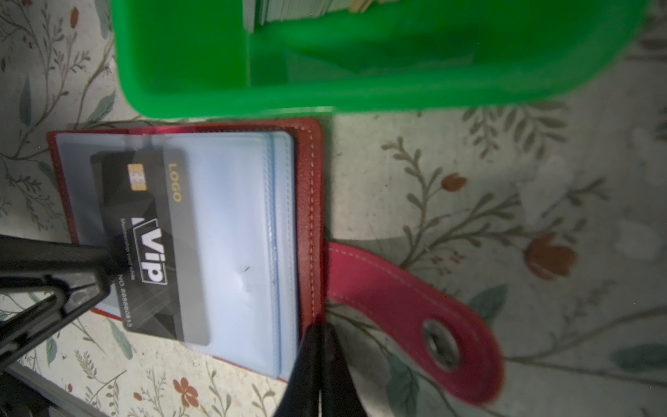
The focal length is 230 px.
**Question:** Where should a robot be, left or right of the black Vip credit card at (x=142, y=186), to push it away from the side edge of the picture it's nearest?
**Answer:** left

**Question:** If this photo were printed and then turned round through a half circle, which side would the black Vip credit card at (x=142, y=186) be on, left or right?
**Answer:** right

